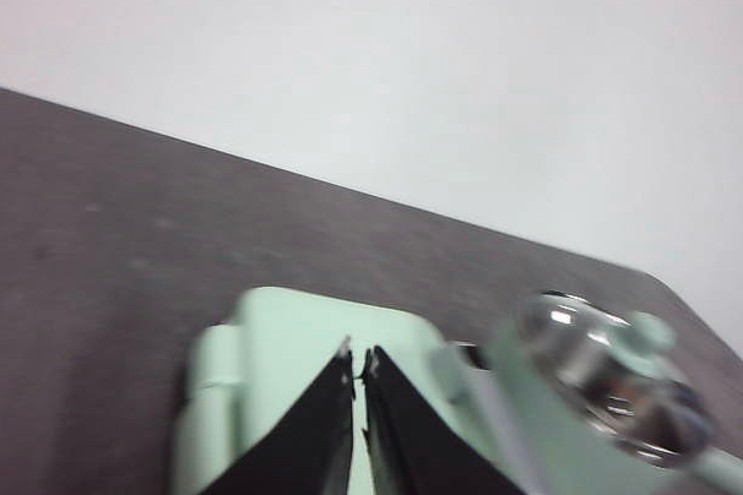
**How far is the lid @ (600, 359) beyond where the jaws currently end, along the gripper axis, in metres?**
0.233 metres

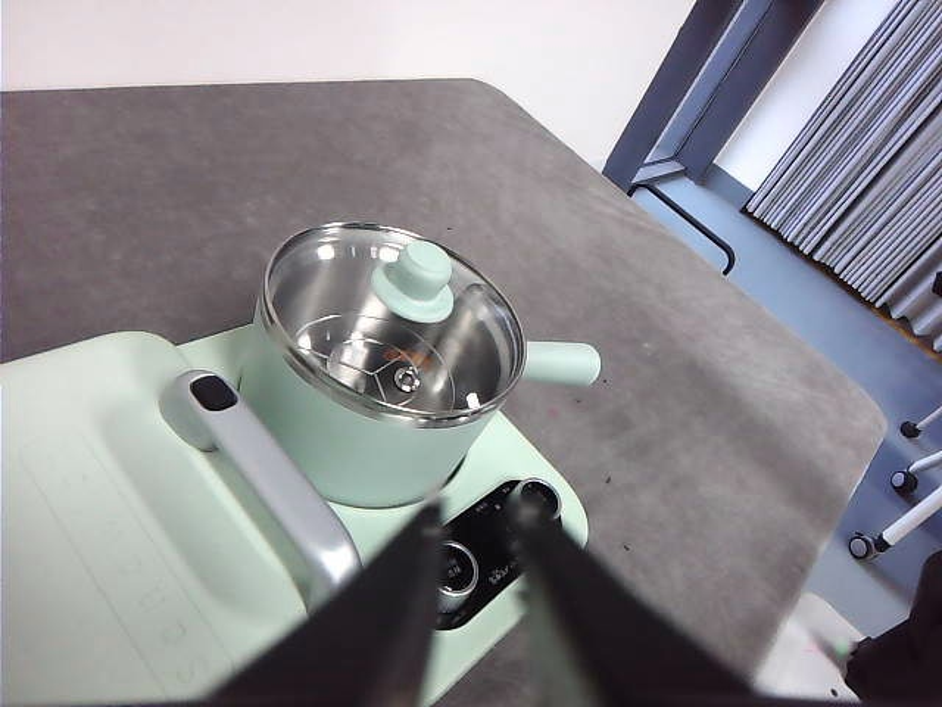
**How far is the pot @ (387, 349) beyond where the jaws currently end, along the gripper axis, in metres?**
0.246 metres

